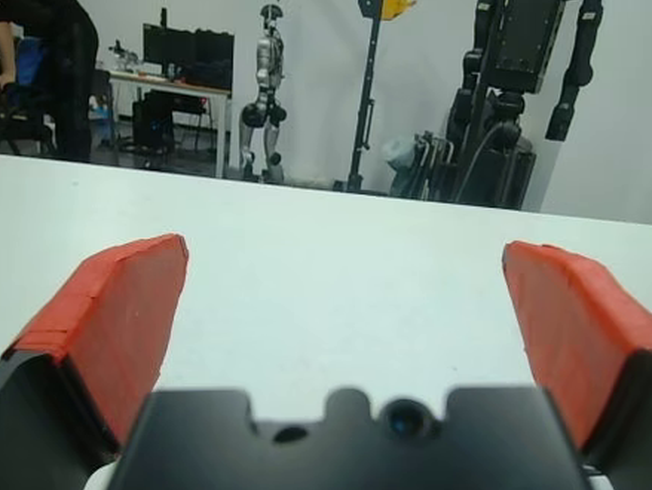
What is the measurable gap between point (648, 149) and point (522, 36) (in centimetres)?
124.2

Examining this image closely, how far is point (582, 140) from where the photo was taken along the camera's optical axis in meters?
1.923

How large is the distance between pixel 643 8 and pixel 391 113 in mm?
1114

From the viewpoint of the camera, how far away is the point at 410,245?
0.486 m

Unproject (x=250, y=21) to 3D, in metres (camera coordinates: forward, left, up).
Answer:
(2.113, 0.332, 0.983)

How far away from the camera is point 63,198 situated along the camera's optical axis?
489mm

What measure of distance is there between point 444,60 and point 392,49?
26.5cm

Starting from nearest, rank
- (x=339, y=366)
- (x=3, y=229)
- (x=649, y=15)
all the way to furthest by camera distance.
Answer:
1. (x=339, y=366)
2. (x=3, y=229)
3. (x=649, y=15)

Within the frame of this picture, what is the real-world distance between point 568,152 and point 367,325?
1.989 m

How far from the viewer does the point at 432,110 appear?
2362mm

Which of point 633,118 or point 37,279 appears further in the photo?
point 633,118

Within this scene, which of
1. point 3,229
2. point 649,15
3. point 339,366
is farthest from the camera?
point 649,15

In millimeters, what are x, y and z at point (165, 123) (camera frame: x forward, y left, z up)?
(3316, 1125, 842)

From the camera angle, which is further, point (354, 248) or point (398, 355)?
point (354, 248)

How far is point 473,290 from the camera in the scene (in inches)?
15.19

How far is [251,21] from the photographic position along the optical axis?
2.113 meters

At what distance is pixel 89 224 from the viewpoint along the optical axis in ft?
1.383

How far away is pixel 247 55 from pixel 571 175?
1.555 metres

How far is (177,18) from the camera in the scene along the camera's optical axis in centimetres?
341.3

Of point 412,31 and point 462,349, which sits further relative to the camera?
point 412,31

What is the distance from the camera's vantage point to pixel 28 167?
1.968ft

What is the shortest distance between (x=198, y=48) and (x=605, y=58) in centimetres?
237.4

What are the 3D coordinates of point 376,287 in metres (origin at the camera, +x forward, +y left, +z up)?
(0.364, -0.042, -0.035)
